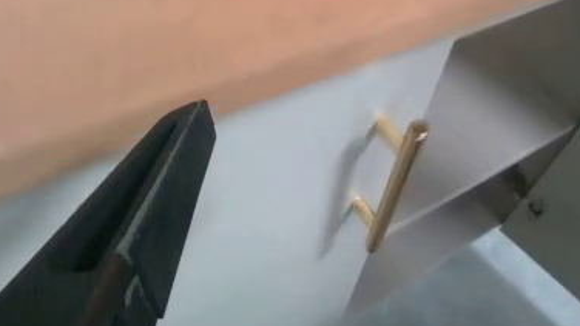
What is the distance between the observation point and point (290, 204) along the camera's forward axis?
1.099 feet

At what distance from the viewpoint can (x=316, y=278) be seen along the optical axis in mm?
502

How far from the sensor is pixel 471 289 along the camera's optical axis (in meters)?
0.955

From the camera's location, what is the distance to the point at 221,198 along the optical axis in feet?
0.926

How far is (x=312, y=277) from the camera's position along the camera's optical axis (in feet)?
1.611

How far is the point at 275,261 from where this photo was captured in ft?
1.318

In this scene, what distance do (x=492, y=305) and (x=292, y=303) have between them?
1.947 feet

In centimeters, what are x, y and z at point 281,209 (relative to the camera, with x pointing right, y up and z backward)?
(-0.4, -3.0, -33.2)

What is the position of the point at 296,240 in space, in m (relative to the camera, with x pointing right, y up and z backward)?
(0.007, -0.059, -0.393)

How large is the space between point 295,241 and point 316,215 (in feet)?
0.109

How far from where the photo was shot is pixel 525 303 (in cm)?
95.5

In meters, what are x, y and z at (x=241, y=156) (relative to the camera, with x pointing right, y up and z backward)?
(-0.023, 0.003, -0.257)

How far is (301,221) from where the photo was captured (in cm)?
36.6

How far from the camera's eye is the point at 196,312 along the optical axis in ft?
1.314

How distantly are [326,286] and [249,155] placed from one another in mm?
325
